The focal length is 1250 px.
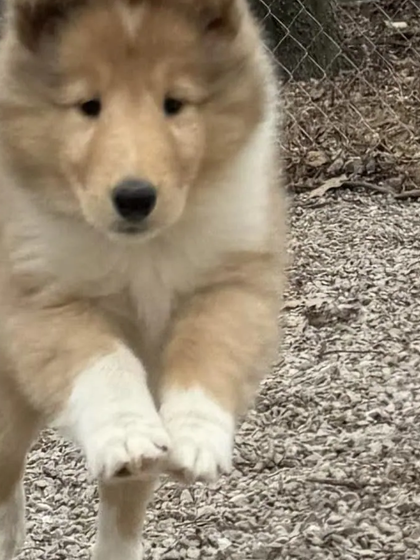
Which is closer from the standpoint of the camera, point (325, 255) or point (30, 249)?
point (30, 249)

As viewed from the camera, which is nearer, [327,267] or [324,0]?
[327,267]

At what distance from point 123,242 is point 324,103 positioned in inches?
169

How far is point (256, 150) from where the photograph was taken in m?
2.27

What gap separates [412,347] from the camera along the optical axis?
3.79 m

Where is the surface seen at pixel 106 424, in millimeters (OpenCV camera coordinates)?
(-152, 210, 1844)

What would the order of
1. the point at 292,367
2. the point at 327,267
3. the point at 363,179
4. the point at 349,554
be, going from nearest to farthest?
1. the point at 349,554
2. the point at 292,367
3. the point at 327,267
4. the point at 363,179

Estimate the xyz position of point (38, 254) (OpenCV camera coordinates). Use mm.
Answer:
(-296, -43, 2153)

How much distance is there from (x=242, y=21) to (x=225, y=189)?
0.96ft

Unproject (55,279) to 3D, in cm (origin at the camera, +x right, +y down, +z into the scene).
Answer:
(-26, 0, 213)

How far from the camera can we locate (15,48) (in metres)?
2.13

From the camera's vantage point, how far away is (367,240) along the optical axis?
487 cm

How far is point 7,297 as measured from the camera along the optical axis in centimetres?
220

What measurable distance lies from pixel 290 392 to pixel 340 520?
78 centimetres

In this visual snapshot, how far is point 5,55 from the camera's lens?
218cm

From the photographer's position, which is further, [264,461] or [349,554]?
[264,461]

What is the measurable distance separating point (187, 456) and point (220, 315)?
365mm

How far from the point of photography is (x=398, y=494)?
291cm

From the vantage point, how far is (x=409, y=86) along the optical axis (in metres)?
6.91

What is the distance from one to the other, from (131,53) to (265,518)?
1.29 metres

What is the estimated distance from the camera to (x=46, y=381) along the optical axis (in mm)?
2046

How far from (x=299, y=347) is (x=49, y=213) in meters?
1.86

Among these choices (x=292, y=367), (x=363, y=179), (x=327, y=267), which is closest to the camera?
(x=292, y=367)
